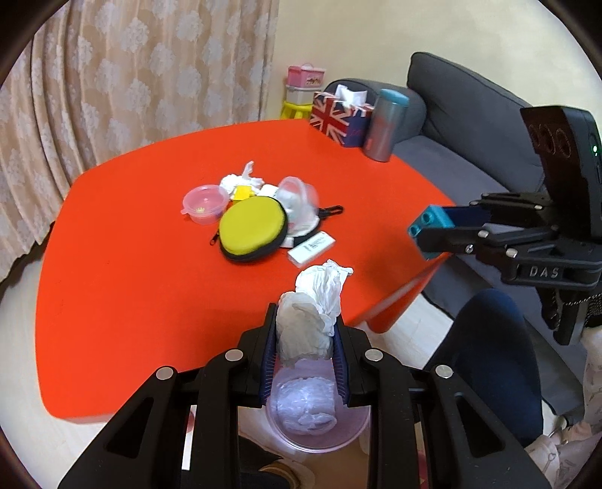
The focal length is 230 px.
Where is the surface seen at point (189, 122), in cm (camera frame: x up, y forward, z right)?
(70.0, 96.5, -60.1)

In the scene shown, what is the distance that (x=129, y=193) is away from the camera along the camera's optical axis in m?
0.293

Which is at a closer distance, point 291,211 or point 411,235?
point 411,235

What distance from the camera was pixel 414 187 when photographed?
40.7 cm

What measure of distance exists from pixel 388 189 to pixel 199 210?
0.311 m

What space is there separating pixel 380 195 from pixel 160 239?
1.097 feet

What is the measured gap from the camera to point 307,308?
0.102 m

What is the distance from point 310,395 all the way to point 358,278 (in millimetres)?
442

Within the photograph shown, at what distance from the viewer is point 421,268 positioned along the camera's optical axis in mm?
269

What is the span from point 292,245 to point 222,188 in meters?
0.125

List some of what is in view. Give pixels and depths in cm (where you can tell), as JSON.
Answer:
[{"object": "pale floor", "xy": [22, 376]}, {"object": "plain cream wall", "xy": [338, 34]}, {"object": "grey sofa", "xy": [462, 109], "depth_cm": 66.8}]

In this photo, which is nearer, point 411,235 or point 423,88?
point 411,235

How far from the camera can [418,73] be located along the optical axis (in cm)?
71.3

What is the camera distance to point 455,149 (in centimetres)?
79.9

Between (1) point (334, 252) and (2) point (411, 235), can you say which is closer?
(2) point (411, 235)

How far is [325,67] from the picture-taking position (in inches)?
48.59

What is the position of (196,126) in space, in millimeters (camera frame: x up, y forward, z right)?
(689, 1012, -578)

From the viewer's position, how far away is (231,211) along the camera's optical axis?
0.241m
